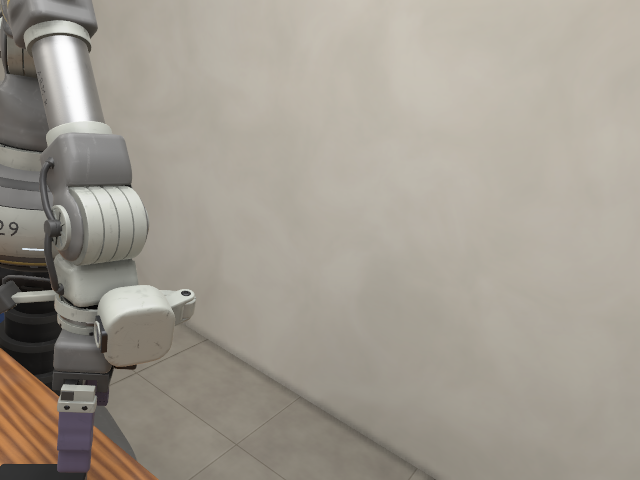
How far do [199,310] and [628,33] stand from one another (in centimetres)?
179.0

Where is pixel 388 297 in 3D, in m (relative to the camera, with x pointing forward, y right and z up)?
(1.758, 0.227, -0.190)

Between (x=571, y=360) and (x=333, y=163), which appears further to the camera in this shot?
(x=333, y=163)

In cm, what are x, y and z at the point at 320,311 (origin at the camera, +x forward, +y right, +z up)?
(192.0, 0.2, -25.9)

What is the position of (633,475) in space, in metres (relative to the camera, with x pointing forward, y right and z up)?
(1.446, 0.854, -0.642)

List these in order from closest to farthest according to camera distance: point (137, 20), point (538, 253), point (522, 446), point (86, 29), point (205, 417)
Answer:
point (86, 29) → point (538, 253) → point (522, 446) → point (205, 417) → point (137, 20)

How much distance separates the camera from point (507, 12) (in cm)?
140.5

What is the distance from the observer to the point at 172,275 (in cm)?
232.2

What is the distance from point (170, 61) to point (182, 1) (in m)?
0.227

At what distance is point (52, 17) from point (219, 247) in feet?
5.501

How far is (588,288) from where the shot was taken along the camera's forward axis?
1.421m

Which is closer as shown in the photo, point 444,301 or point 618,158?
point 618,158

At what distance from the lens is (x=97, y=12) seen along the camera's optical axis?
2.273 m

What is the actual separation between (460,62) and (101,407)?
136.1 cm

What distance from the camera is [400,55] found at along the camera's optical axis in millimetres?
1584

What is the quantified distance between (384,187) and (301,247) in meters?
0.402

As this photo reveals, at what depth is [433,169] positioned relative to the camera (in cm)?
159.4

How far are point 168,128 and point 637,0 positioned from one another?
165.1cm

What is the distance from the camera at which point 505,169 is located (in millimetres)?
1481

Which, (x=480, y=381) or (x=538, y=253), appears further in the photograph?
(x=480, y=381)

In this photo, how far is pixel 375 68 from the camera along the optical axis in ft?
5.364

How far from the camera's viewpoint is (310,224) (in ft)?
6.148

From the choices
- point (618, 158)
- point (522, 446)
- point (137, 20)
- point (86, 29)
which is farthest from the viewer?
point (137, 20)
